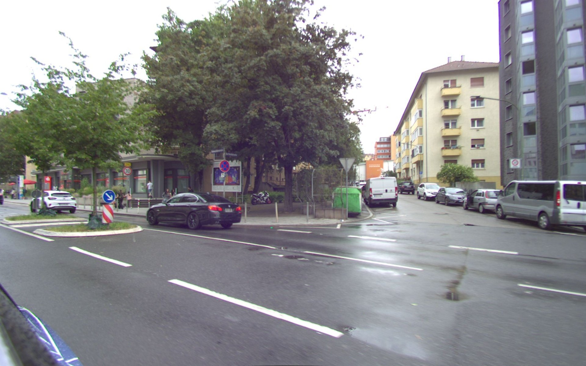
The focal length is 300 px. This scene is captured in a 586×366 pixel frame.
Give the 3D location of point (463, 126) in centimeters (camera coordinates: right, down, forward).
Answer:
(2595, -805, 4517)

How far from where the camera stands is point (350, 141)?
25224 mm

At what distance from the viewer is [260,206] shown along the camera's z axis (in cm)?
2566

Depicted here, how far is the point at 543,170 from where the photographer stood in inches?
990

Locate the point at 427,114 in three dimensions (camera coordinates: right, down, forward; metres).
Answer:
(21.40, -10.11, 46.93)

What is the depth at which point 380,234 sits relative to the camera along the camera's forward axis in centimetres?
2236

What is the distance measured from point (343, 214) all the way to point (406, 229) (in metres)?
3.61

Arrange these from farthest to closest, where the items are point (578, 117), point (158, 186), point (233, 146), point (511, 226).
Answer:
point (158, 186) → point (578, 117) → point (233, 146) → point (511, 226)

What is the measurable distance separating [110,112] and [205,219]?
460 centimetres

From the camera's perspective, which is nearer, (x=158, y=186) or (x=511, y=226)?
(x=511, y=226)

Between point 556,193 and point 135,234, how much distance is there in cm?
1553

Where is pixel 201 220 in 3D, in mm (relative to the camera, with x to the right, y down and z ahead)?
(-3198, 1372, 11260)

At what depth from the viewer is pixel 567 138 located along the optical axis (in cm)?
2138

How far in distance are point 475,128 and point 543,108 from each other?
2063 cm

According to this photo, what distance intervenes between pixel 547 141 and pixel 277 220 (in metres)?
24.3

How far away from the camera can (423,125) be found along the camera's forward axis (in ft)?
164

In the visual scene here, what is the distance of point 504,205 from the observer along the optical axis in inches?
594

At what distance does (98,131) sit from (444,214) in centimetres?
1747

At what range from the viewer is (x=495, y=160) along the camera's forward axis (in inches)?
1732

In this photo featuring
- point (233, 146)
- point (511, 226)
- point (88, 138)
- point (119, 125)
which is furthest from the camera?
point (233, 146)

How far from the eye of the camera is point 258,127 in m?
16.1

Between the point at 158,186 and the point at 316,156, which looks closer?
the point at 316,156

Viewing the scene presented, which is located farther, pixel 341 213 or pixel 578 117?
pixel 578 117
